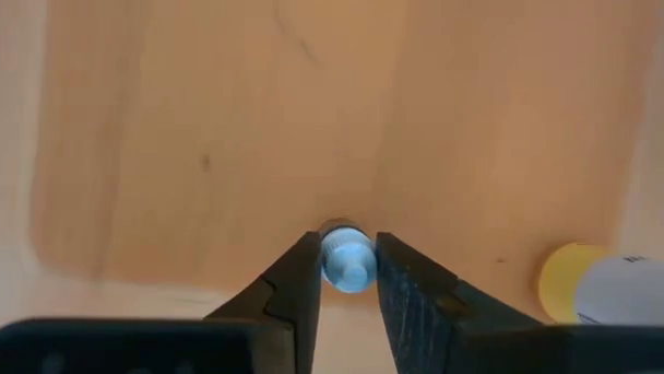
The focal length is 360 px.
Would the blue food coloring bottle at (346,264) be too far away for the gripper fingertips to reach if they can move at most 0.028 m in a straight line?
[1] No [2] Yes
1
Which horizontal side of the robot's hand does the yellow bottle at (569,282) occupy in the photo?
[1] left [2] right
2
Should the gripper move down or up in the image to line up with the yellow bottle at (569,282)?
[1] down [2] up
1
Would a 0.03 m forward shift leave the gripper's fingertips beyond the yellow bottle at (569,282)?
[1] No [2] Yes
2
